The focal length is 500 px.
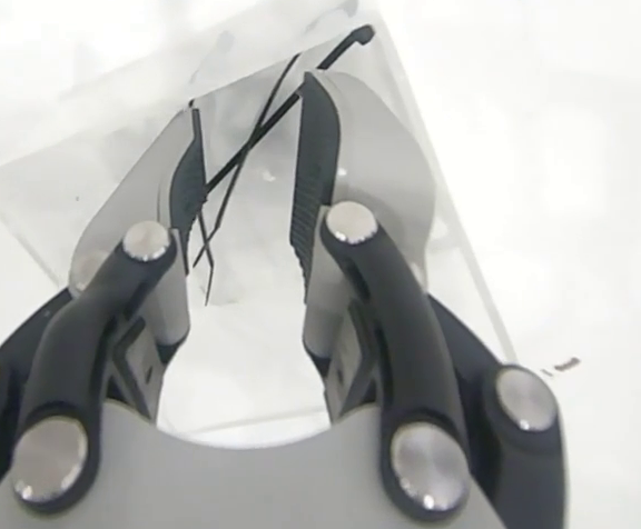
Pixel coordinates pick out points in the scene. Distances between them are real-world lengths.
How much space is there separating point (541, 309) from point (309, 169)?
0.348 ft

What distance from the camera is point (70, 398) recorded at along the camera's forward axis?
6.9cm

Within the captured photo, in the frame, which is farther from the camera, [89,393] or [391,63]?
[391,63]

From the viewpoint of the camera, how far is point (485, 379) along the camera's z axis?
0.083 meters

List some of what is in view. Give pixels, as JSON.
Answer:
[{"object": "clear plastic tray", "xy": [68, 173]}]

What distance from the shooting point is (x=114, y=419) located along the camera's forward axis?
71 millimetres

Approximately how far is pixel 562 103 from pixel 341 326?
0.085m

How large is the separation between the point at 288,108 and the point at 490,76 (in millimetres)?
51

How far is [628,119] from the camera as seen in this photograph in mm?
130

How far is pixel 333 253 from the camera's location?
0.280 ft

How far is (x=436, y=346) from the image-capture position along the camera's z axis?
0.275 feet

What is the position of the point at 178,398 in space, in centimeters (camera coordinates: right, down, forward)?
(-5.9, 5.1, 21.9)

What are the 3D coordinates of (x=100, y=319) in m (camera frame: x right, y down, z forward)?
(-0.033, 0.008, 0.076)

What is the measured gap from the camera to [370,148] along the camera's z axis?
94 mm

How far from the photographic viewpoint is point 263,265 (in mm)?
167

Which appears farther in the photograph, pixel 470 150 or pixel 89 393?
pixel 470 150

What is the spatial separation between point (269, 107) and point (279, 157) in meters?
0.016

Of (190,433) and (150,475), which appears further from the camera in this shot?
(190,433)
